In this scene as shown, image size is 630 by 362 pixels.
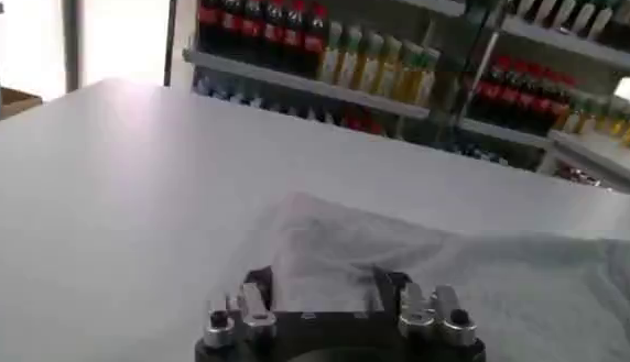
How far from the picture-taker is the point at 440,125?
4.284ft

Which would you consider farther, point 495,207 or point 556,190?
point 556,190

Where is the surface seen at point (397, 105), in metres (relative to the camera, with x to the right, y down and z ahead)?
(0.296, -0.274, 1.331)

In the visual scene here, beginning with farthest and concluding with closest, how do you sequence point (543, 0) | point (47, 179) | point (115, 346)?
point (543, 0), point (47, 179), point (115, 346)

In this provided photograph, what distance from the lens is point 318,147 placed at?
1.565 ft

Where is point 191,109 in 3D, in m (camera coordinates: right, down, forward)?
(-0.167, -0.096, 0.488)

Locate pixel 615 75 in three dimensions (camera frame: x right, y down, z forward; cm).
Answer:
(139.5, -49.1, 172.6)

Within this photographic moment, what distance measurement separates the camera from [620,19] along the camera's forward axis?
1.324 m

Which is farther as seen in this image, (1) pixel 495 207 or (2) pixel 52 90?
(2) pixel 52 90

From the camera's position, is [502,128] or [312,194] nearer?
[312,194]

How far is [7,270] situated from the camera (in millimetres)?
185

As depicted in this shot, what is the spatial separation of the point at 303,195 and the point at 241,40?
104.6 cm

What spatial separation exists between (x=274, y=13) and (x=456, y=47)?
629mm

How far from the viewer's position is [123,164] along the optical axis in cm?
31.4

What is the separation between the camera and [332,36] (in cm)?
124.7

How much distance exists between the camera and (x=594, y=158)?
1078 mm

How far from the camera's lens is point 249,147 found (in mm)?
419

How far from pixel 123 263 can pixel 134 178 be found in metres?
0.107

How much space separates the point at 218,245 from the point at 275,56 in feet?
3.690

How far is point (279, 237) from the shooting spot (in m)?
0.268

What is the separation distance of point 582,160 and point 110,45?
6.659 ft

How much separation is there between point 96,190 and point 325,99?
131.6 cm

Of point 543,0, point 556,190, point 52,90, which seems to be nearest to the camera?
point 556,190
